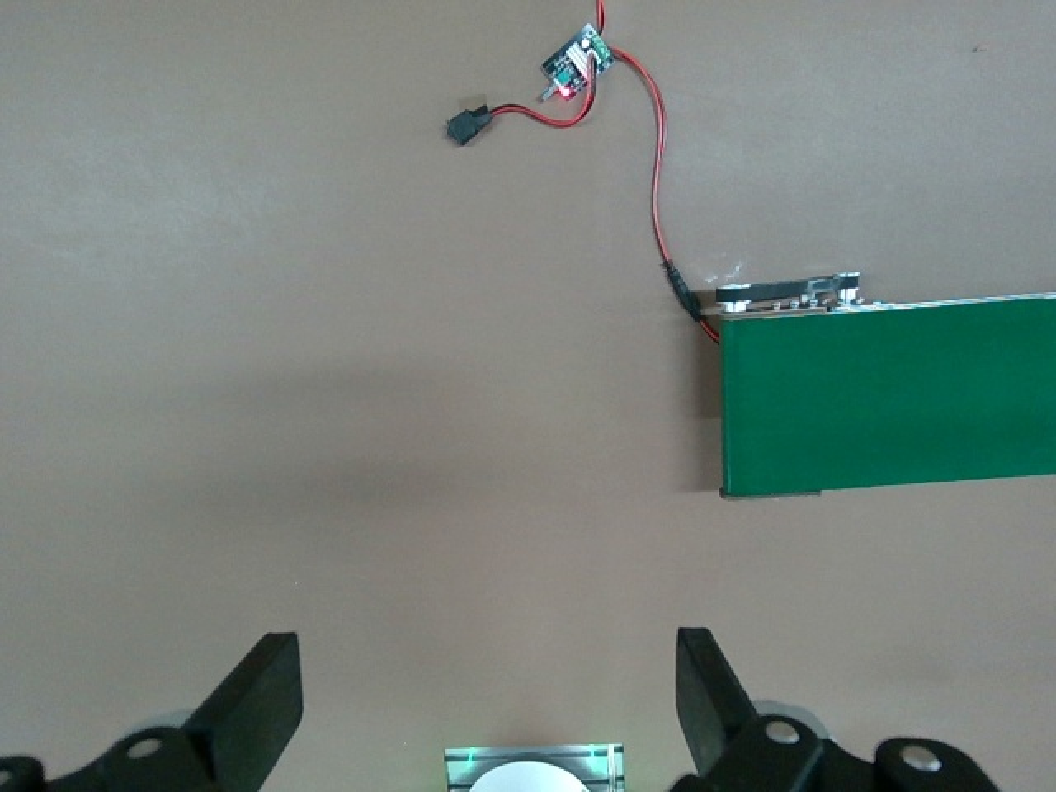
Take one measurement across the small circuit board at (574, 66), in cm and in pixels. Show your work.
Real span ≈ 6.3 cm
Opposite edges: (542, 95), (603, 41)
Span in the image = sqrt((603 - 542)^2 + (95 - 41)^2) = 81 px
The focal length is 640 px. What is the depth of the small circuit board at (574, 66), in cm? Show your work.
Distance = focal length * real span / span in the image = 640 * 6.3 / 81 = 49.8 cm
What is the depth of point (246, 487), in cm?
62.7
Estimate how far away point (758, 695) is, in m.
0.667
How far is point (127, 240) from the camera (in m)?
0.571
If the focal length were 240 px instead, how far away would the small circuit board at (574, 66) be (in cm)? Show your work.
Distance = focal length * real span / span in the image = 240 * 6.3 / 81 = 18.7 cm
